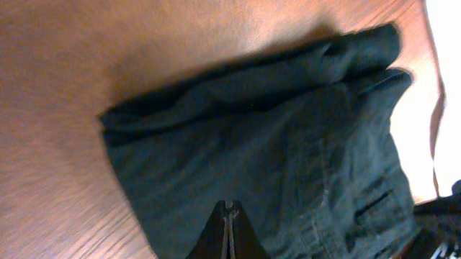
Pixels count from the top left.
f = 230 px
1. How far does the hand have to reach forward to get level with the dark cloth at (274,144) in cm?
11.7
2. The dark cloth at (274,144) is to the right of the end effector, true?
yep
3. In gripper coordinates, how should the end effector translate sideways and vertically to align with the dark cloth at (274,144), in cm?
3.9 to the right; 3.5 down
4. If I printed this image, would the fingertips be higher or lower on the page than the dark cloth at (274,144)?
lower
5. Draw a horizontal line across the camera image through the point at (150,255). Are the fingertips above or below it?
above
